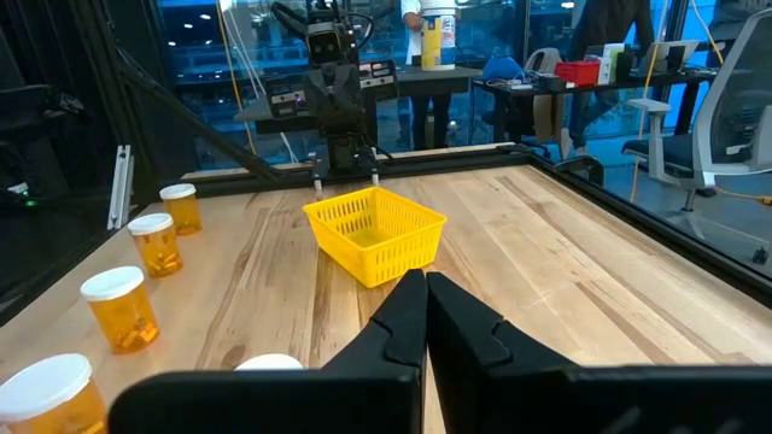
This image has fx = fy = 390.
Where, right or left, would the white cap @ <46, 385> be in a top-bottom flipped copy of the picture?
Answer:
left
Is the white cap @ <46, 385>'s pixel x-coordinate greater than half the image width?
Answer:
no
